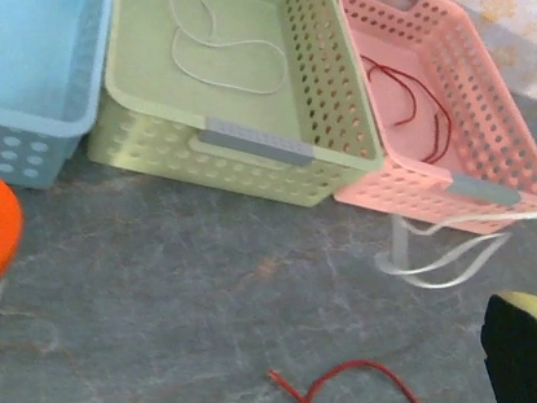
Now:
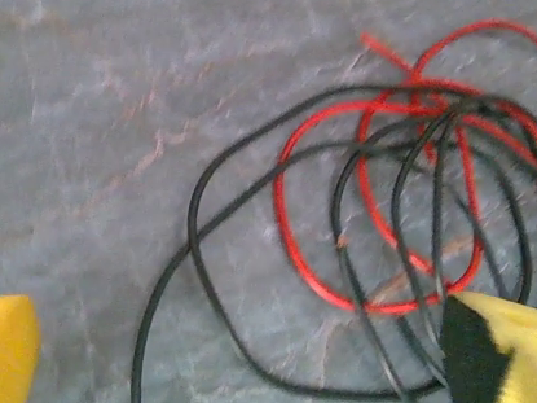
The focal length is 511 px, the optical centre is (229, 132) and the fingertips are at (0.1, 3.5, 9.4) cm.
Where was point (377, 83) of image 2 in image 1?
out of view
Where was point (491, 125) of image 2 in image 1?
out of view
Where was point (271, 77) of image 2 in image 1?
[205, 400]
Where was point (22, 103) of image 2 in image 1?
out of view
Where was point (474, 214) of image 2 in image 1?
out of view
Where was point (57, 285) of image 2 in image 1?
out of view
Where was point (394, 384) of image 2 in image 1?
out of view
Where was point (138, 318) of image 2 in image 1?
out of view
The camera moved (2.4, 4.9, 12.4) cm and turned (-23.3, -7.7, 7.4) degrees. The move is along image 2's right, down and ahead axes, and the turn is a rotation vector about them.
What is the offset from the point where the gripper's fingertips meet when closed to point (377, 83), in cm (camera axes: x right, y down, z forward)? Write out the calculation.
Match in image 1: out of view, so can't triangulate
Depth ≈ 22.6 cm
Right of the camera = (x − centre x) × depth / focal length = (377 − 229) × 22.6 / 511 = 6.5 cm
Down from the camera = (y − centre y) × depth / focal length = (83 − 132) × 22.6 / 511 = -2.2 cm
From the fingertips = (right, down, depth) − fingertips = (6.5, -2.2, 22.6) − (0.1, 3.5, 9.4) = (6.4, -5.7, 13.2) cm
Between the fingers? no
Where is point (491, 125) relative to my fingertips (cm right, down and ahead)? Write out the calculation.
Match in image 1: out of view, so can't triangulate
Depth ≈ 22.2 cm
Right of the camera = (x − centre x) × depth / focal length = (491 − 229) × 22.2 / 511 = 11.4 cm
Down from the camera = (y − centre y) × depth / focal length = (125 − 132) × 22.2 / 511 = -0.3 cm
From the fingertips = (right, down, depth) − fingertips = (11.4, -0.3, 22.2) − (0.1, 3.5, 9.4) = (11.3, -3.8, 12.8) cm
Between the fingers? no
